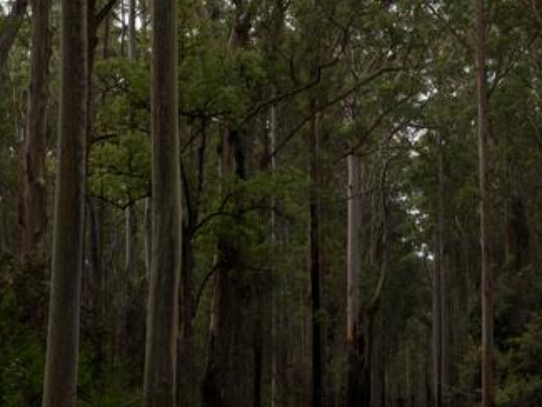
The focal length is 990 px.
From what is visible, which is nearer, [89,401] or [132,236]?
[89,401]

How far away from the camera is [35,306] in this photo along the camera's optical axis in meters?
19.0

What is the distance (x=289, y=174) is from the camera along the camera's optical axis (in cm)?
2553

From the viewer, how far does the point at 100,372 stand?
20602mm

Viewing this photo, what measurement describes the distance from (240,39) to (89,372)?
1206cm

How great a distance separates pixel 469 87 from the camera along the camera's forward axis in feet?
143

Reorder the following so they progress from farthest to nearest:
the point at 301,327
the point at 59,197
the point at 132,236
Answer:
the point at 301,327
the point at 132,236
the point at 59,197

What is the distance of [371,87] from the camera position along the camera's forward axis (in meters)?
37.3

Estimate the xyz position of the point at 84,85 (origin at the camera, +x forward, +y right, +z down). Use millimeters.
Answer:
(15026, -2820, -1773)

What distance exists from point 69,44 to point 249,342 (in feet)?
48.5

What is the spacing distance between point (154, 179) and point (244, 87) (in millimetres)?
7631

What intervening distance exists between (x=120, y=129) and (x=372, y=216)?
33.9 meters

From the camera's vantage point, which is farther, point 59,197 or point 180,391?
point 180,391

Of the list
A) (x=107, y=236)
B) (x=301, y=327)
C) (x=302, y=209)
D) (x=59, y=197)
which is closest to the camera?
(x=59, y=197)

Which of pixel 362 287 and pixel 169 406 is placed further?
pixel 362 287

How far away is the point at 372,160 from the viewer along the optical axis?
168ft

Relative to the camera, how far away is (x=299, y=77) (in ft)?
98.8

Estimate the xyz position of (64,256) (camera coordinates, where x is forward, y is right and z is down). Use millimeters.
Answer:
(14315, -2990, 761)

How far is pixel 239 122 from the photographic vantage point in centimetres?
2510

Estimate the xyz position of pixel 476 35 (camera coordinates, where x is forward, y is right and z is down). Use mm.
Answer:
(32934, 6840, -5584)

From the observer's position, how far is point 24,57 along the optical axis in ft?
139

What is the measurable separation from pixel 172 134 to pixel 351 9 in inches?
622

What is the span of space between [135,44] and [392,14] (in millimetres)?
9247
